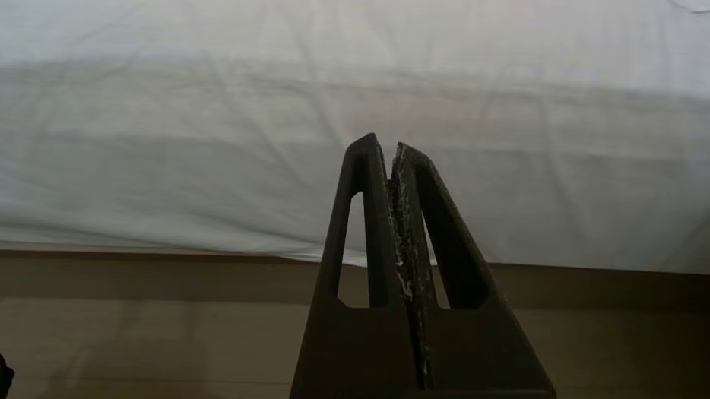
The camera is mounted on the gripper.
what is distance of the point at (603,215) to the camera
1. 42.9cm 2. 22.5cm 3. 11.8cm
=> 1
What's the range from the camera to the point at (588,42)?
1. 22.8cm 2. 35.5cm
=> 2
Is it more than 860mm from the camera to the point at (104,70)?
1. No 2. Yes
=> 1
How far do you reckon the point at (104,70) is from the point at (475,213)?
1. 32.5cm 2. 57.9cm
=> 1
